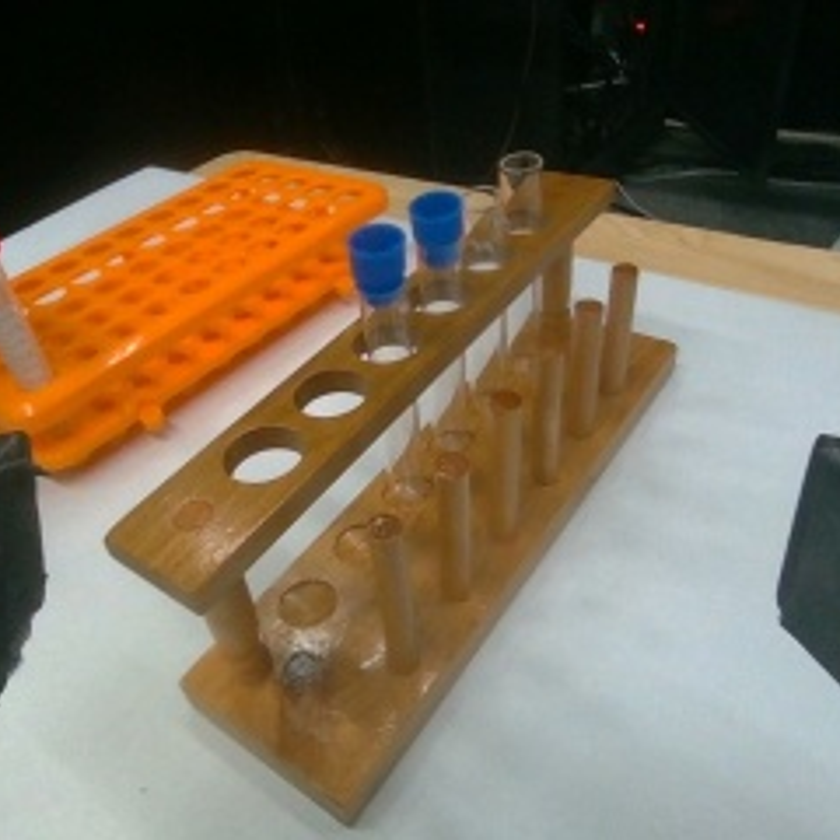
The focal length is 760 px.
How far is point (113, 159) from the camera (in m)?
1.310
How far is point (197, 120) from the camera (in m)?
1.479
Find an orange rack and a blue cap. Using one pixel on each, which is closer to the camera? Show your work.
Orange rack: pixel (159, 299), depth ≈ 36.9 cm
Blue cap: pixel (376, 243), depth ≈ 21.5 cm
Depths: 21.5 < 36.9
Closer: blue cap
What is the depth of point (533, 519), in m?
0.267
